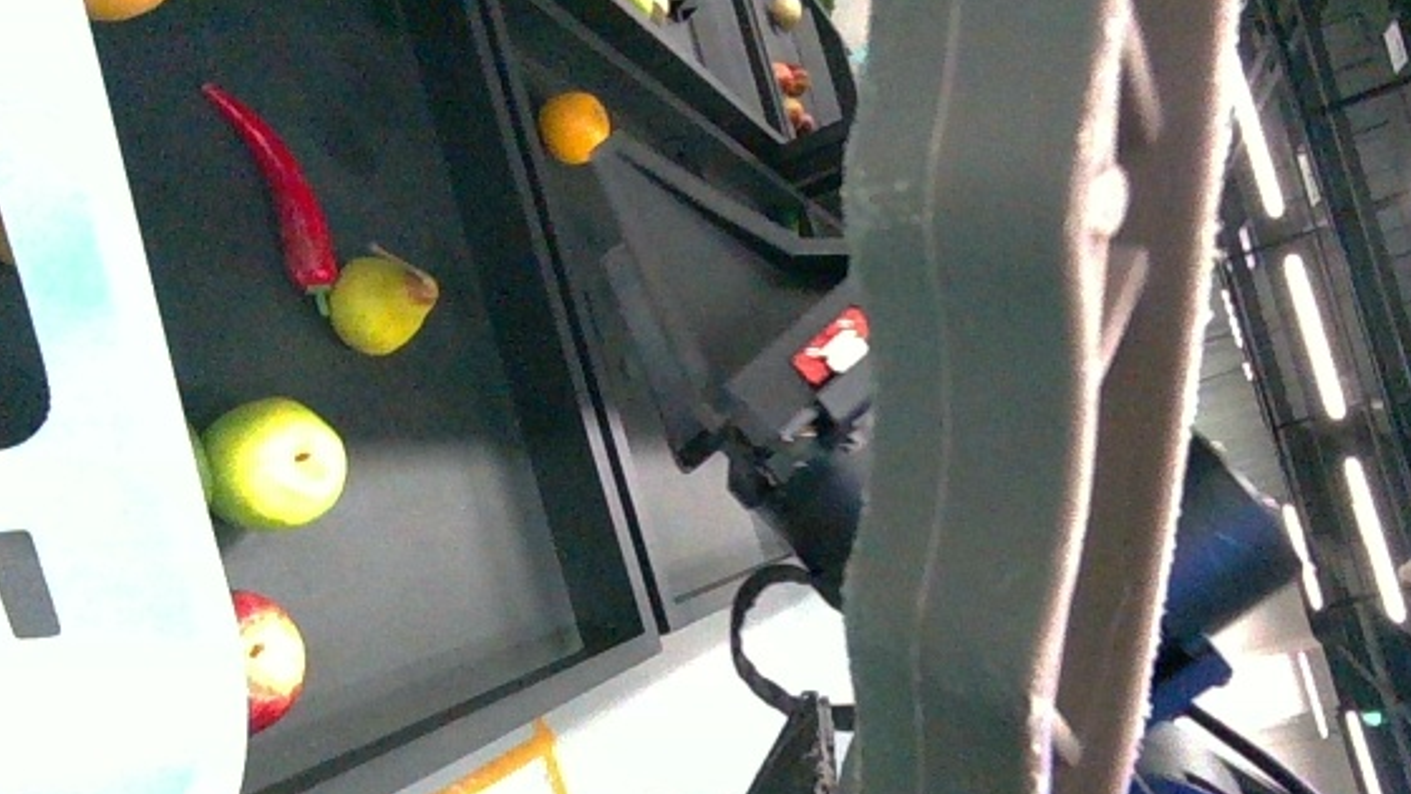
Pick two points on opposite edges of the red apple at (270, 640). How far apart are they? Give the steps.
True size ≈ 6.3 cm
Opposite edges: (265, 599), (281, 717)
Size in the image = sqrt((281 - 265)^2 + (717 - 599)^2) = 119 px
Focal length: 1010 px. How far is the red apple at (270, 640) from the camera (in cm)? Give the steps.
Distance = focal length * true size / size in the image = 1010 * 6.3 / 119 = 53.5 cm
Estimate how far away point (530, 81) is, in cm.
111.3
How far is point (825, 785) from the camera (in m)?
0.083
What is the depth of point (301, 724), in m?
0.614
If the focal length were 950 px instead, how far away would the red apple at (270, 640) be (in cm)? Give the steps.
Distance = focal length * true size / size in the image = 950 * 6.3 / 119 = 50.3 cm
